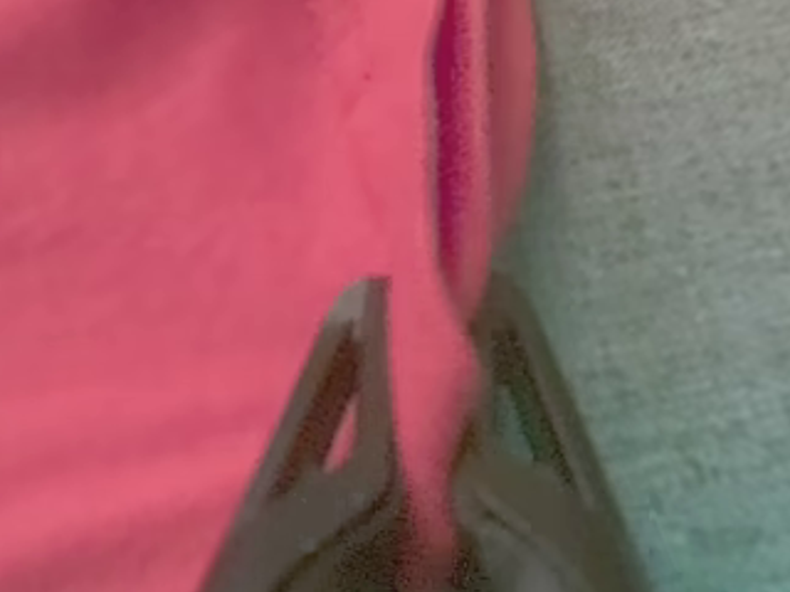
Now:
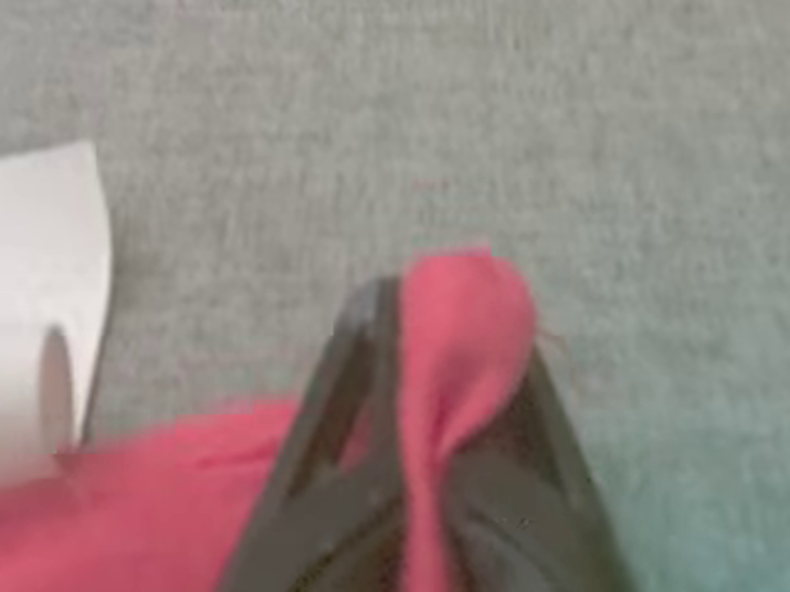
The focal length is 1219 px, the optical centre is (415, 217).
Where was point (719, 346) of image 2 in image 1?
out of view
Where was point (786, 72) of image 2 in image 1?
out of view
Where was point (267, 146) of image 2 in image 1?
out of view
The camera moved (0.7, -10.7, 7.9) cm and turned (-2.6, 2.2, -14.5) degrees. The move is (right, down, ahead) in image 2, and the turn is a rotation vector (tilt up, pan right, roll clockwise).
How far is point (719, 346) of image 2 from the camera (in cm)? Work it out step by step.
Same point in image 1: out of view, so can't triangulate
Depth ≈ 11.2 cm
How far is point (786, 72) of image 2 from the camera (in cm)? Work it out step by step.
Same point in image 1: out of view, so can't triangulate
Depth ≈ 13.9 cm
